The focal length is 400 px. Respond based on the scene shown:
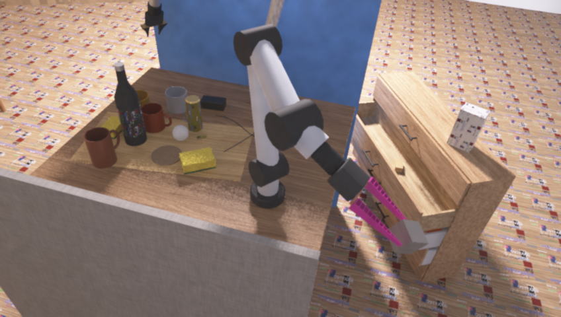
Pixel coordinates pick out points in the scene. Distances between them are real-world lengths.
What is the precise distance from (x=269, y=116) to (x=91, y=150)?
0.748 meters

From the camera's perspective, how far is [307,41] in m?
1.663

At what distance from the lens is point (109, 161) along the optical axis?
1.319m

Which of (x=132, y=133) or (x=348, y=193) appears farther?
(x=132, y=133)

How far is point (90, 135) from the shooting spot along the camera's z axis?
4.283 ft

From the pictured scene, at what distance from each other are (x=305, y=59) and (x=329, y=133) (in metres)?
0.379

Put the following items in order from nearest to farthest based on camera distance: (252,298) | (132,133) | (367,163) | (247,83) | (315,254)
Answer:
(315,254), (252,298), (132,133), (247,83), (367,163)

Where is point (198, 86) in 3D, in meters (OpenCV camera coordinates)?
(-0.360, -0.317, 1.750)

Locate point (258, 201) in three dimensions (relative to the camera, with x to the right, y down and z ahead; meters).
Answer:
(-0.067, 0.132, 1.217)

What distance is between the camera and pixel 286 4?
1.589 meters

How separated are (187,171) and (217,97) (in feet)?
1.395

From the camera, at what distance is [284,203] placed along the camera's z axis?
4.106 ft

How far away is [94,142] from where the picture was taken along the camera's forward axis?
125.2 cm

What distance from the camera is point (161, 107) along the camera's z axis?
1.479m

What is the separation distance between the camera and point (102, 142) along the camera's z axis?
126.5cm

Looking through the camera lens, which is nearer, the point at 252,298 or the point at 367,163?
the point at 252,298

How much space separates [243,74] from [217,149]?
1.808 feet

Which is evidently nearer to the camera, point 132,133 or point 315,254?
point 315,254

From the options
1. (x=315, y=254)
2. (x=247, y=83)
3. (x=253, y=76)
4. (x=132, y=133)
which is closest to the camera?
(x=315, y=254)

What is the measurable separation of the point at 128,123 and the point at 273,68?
0.687 metres

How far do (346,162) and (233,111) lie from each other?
89.4 cm

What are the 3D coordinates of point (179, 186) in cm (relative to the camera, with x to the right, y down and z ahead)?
(-32.3, 9.0, 128.2)

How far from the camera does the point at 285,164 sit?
1.174 metres
